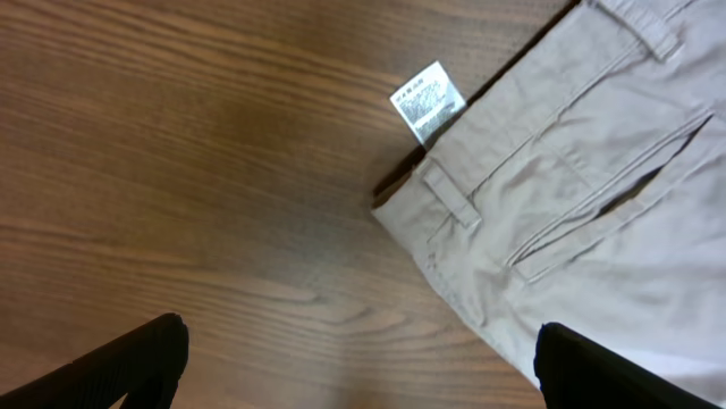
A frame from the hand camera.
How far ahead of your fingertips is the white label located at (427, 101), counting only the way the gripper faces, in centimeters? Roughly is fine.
16 centimeters.

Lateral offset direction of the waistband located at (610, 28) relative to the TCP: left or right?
Right.

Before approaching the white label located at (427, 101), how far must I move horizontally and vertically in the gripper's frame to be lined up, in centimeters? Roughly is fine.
Right by 4 centimeters / up by 3 centimeters.

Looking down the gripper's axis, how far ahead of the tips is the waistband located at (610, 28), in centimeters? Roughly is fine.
17 centimeters.

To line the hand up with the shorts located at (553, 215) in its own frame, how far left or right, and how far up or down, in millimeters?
Right by 127 millimeters / down by 42 millimeters.

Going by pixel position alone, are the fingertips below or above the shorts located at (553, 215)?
Below.

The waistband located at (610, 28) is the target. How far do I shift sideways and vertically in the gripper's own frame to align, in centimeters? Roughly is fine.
Right by 14 centimeters / up by 7 centimeters.

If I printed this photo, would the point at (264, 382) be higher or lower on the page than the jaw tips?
Lower.

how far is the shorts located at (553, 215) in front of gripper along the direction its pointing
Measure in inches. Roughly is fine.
6 inches.

